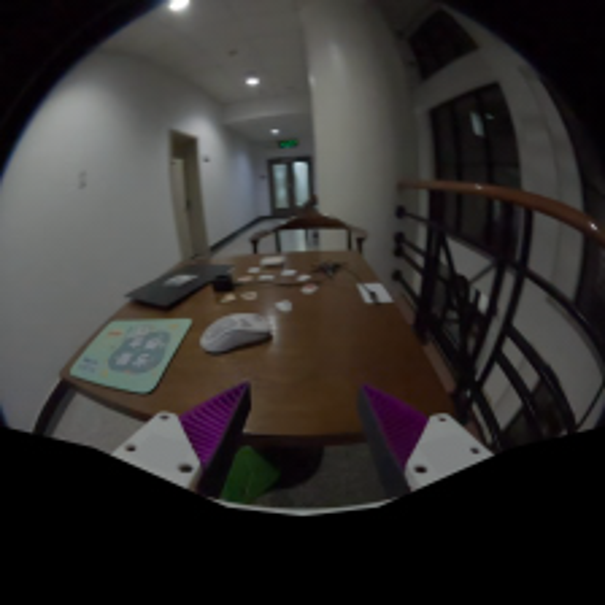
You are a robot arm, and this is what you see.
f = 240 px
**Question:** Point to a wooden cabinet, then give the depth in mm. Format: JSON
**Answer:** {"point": null, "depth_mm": null}

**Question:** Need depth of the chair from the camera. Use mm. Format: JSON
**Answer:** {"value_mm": 1442}

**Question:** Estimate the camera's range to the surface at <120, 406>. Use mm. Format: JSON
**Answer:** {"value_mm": 244}

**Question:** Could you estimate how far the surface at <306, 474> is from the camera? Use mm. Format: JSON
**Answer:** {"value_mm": 753}

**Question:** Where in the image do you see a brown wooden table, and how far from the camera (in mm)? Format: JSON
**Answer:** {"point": [338, 365], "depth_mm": 327}

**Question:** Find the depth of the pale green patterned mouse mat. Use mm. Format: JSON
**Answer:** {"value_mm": 358}

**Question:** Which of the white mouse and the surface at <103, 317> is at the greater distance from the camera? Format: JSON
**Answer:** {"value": "surface at <103, 317>"}

